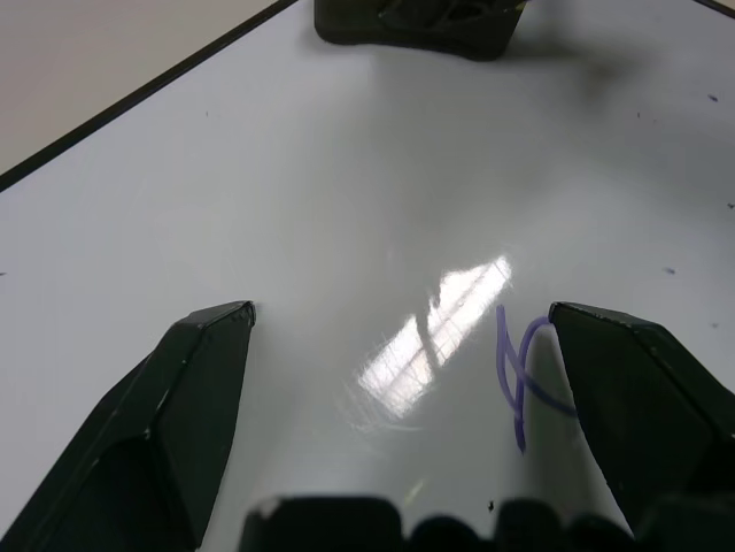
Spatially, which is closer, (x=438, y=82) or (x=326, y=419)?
(x=326, y=419)

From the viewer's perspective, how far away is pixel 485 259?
0.389ft

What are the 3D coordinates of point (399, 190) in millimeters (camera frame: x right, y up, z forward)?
(9, 24, 127)

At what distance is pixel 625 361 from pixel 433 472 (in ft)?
0.14

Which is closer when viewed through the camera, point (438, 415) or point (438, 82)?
point (438, 415)

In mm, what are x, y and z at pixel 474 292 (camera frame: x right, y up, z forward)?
(27, -4, 114)

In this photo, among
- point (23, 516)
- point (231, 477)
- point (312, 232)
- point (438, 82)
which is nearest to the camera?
point (23, 516)

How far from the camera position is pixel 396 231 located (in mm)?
120

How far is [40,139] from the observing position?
12.4cm

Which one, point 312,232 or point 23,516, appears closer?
point 23,516

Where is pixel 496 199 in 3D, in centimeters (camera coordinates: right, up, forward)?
(3.6, 2.2, 12.8)

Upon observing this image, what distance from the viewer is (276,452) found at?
92mm

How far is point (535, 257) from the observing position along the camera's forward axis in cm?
12.0

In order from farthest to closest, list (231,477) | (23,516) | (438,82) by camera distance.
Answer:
(438,82), (231,477), (23,516)

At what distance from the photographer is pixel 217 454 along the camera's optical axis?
7.7cm

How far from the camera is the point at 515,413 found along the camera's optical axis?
100 millimetres

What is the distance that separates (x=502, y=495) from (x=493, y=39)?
0.461 ft

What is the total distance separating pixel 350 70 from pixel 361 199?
0.175 feet

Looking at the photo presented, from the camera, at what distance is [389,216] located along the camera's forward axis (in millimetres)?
122

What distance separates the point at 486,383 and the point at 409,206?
51 millimetres

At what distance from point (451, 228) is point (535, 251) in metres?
0.02

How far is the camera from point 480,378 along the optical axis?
0.10 m

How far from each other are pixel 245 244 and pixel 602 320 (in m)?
0.08
